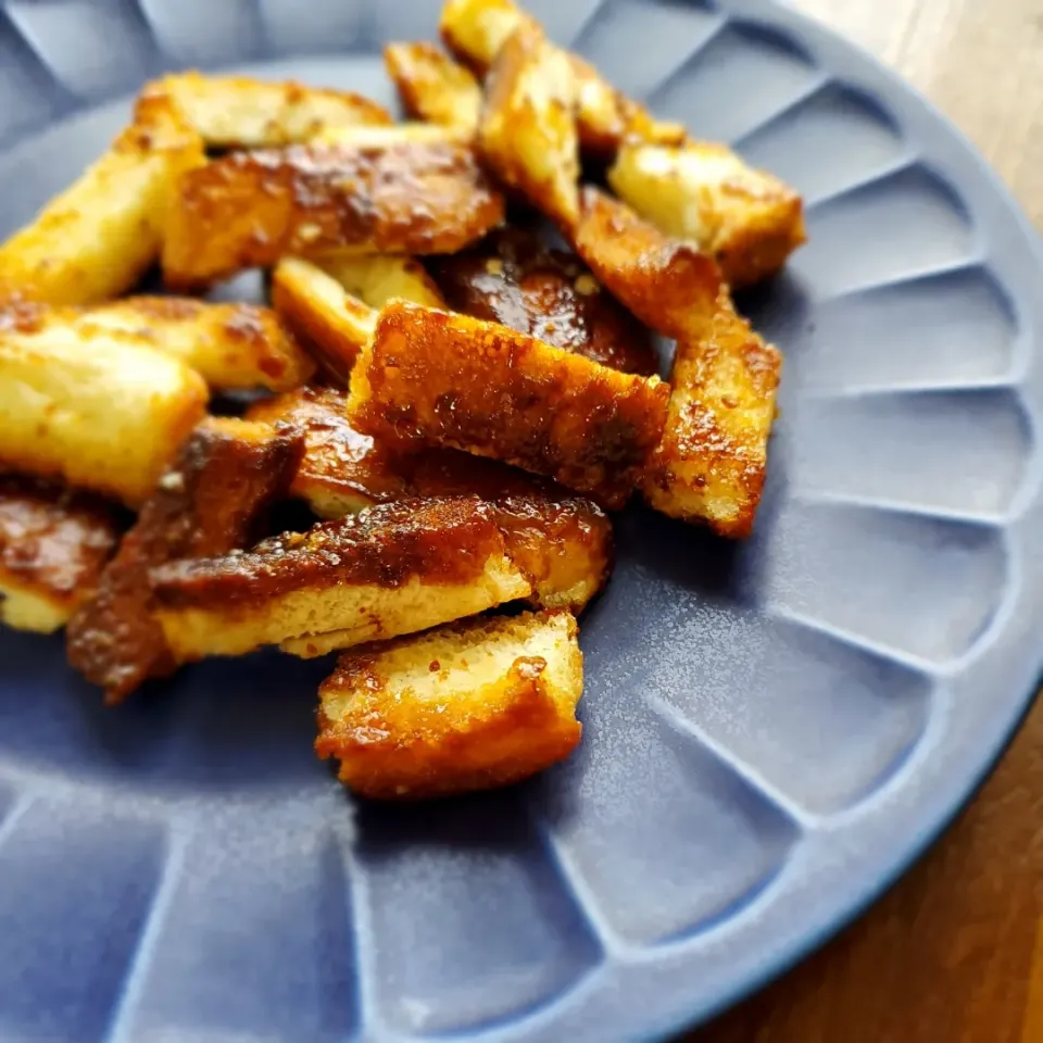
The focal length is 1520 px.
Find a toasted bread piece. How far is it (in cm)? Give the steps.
Position in the image: (343, 582)
Endpoints: (161, 615), (503, 550)
Span in pixels = √((503 − 161)² + (615 − 550)²) = 348 px
Real span ≈ 5.3 cm
Depth = focal length × real span / span in pixels = 1520 × 5.3 / 348 = 23.1 cm
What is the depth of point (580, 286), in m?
0.277
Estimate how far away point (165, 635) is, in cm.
23.4
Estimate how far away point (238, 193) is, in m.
0.275
